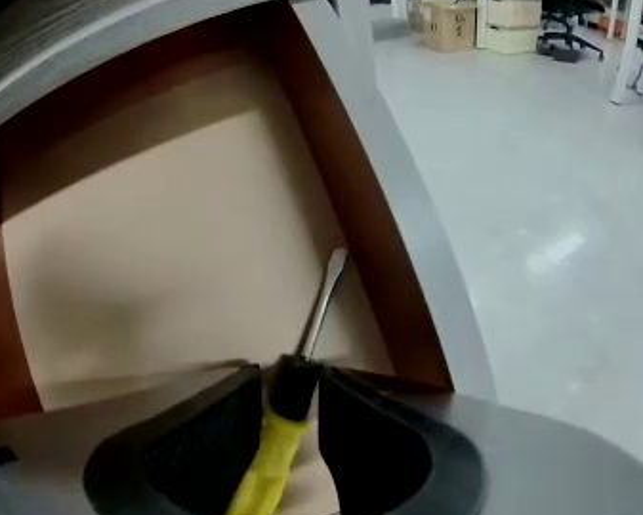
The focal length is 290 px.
### How much farther into the scene does the point at (411,39) lie than the point at (552,222), in metres?
The point at (411,39) sits 1.56 m further back.

### Depth of the point at (470,214) from the viewer, in metres?
0.89 m from the camera.

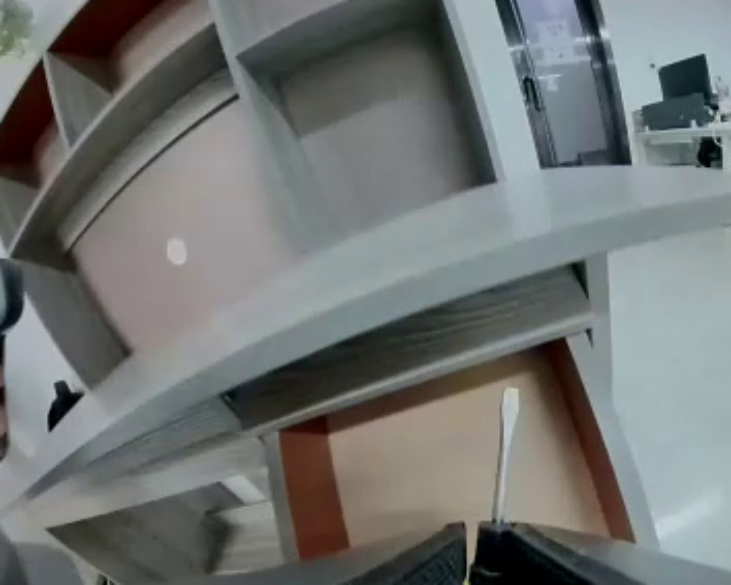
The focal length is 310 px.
### Depth of the point at (473,362) from the viewer, in metres?
0.13 m from the camera.

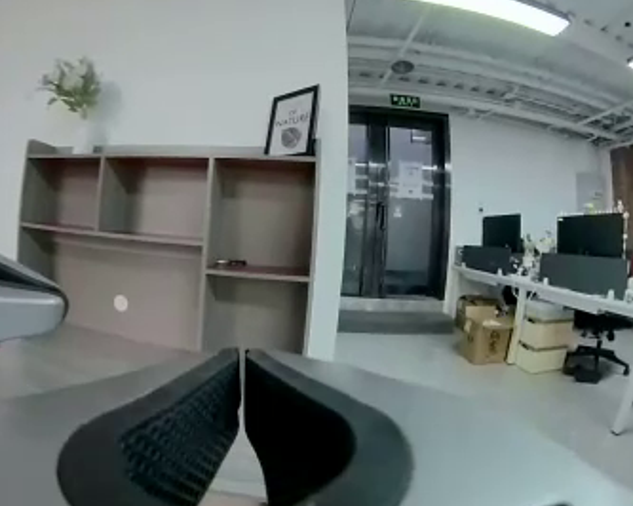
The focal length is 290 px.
### Depth of the point at (459,248) from the viewer, in metres?
3.65 m from the camera.

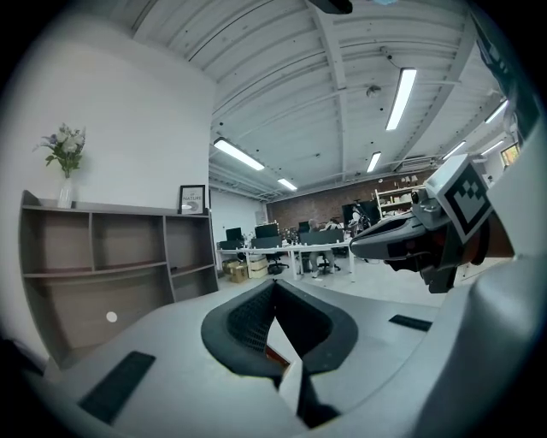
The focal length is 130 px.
### Depth of the point at (333,156) from the viewer, in metres?
3.30 m from the camera.

